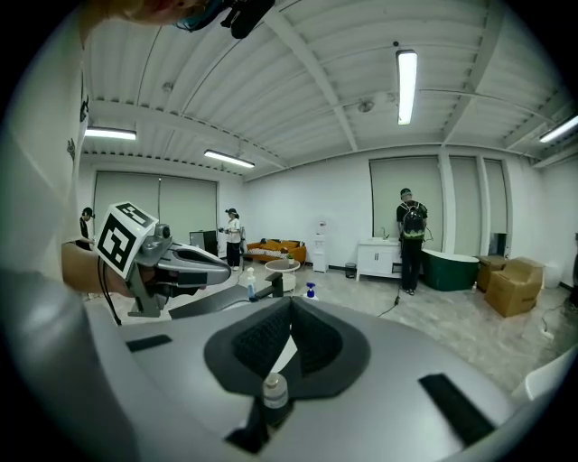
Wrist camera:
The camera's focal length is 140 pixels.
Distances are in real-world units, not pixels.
A straight line from pixel (328, 136) to pixel (222, 203) would be 383 cm long.
From the lens, pixel (305, 108) is about 172 cm away.
From where the picture was taken, pixel (406, 300) is about 162 cm away.
